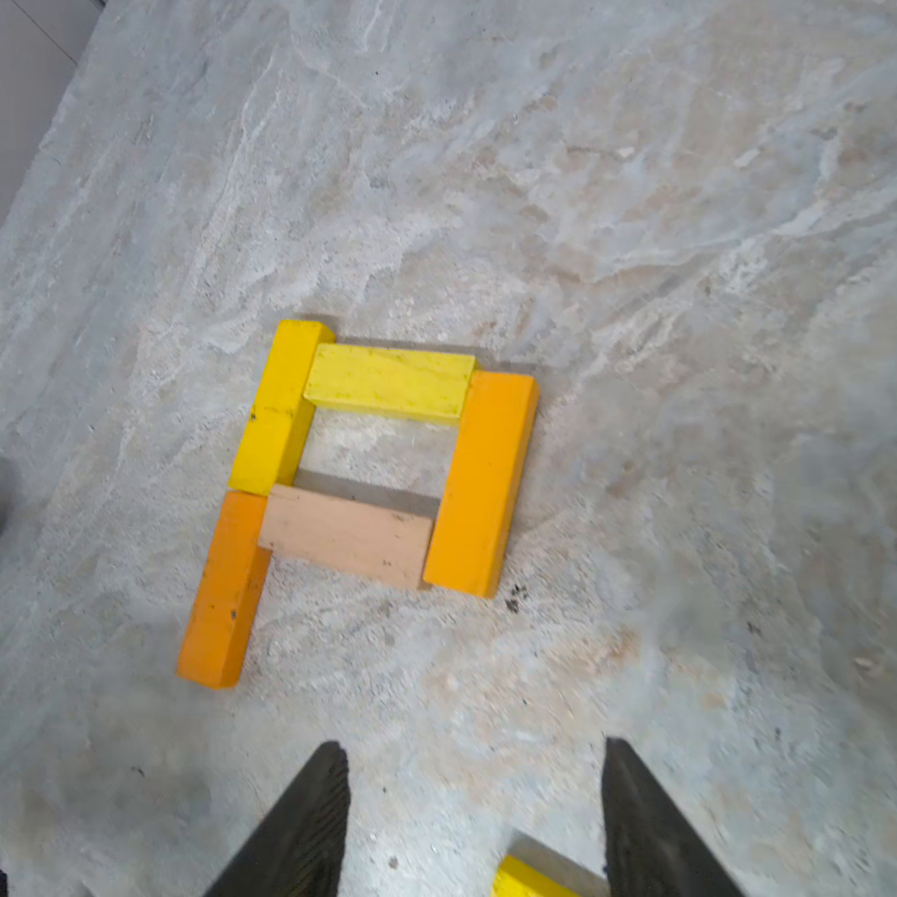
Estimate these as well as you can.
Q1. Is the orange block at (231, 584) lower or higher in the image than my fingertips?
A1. higher

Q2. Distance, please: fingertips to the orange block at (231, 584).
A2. 19.7 centimetres

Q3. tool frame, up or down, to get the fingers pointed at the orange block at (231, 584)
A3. down

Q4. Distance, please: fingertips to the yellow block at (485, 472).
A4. 13.5 centimetres

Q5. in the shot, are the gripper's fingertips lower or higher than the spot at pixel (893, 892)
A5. higher

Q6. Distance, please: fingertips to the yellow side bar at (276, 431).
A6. 21.1 centimetres

